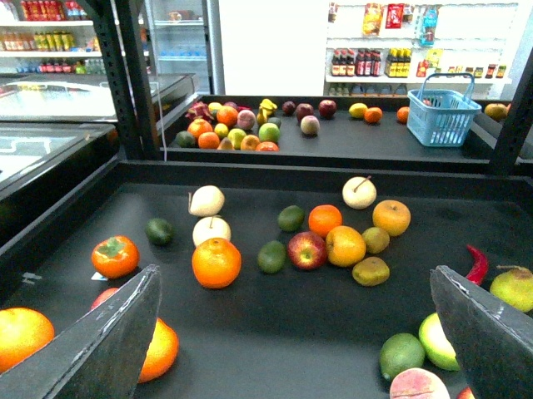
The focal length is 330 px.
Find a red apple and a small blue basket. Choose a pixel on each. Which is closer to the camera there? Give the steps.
Red apple: at (306, 247), depth ≈ 66.3 cm
Small blue basket: at (441, 114), depth ≈ 121.8 cm
Comparison: 66.3 < 121.8
Closer: red apple
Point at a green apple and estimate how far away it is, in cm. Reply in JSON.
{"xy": [236, 135], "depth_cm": 126.0}
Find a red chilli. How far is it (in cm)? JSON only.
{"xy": [476, 274], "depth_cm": 64.2}
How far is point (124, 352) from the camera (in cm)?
7.9
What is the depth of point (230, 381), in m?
0.492
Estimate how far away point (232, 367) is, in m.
0.511
